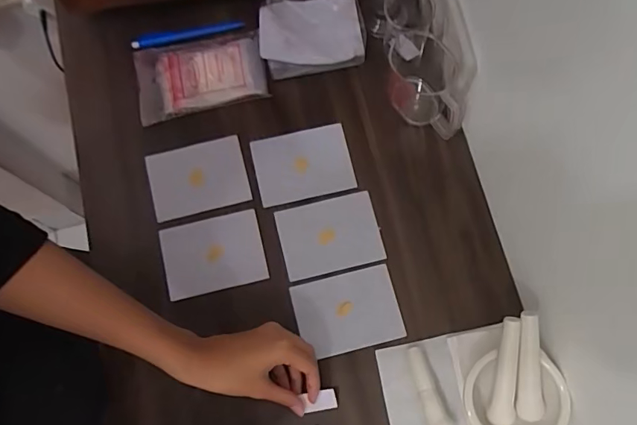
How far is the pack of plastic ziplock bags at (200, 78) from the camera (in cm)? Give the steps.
Edge pixels: (137, 88), (265, 65)
True span ~ 15.6 cm
Span in pixels = sqrt((265 - 137)**2 + (88 - 65)**2) = 130 px
Focal length ~ 480 px
Distance = focal length * true span / span in pixels = 480 * 15.6 / 130 = 57.6 cm
